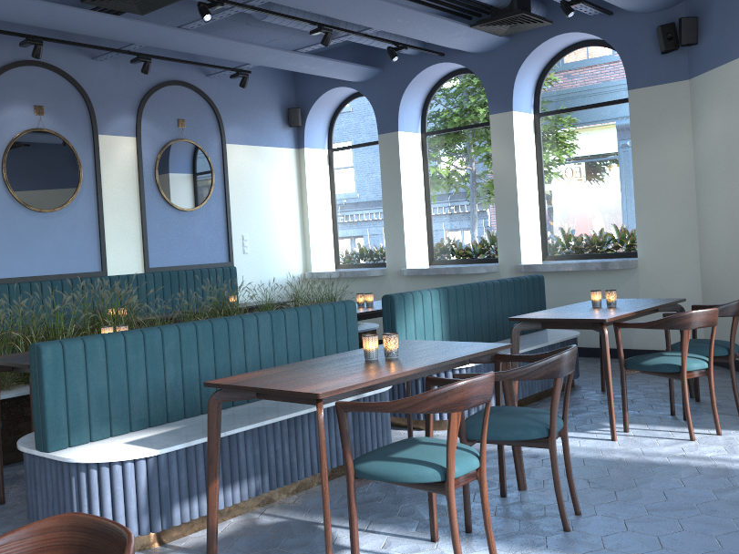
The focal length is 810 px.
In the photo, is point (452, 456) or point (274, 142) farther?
point (274, 142)

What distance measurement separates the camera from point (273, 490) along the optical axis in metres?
4.22

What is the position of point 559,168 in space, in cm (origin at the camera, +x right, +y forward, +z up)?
(214, 909, 122)

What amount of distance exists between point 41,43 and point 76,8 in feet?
3.18

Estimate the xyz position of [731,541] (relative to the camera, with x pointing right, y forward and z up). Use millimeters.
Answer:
(1480, 3370, -1082)

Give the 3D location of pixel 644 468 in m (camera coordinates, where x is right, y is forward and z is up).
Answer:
(1.49, 4.45, -1.04)

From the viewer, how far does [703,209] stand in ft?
24.9

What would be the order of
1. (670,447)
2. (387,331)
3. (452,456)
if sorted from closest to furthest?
1. (452,456)
2. (670,447)
3. (387,331)

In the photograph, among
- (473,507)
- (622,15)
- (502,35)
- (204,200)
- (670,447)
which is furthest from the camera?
(204,200)

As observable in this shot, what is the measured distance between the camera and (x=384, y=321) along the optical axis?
5.71 meters

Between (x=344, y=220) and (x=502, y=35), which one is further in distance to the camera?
(x=344, y=220)

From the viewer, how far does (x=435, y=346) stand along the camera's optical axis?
4225 mm

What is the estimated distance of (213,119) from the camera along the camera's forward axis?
985cm

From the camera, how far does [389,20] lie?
7479mm

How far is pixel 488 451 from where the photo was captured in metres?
4.99

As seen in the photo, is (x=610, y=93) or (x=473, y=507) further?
(x=610, y=93)

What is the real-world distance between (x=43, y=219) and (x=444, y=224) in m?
4.70

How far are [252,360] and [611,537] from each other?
83.8 inches

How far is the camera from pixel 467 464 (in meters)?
3.11

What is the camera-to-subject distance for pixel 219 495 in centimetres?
389

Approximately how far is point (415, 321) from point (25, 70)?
499 centimetres

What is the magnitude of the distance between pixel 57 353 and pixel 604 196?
657 centimetres

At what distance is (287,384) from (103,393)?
3.65ft
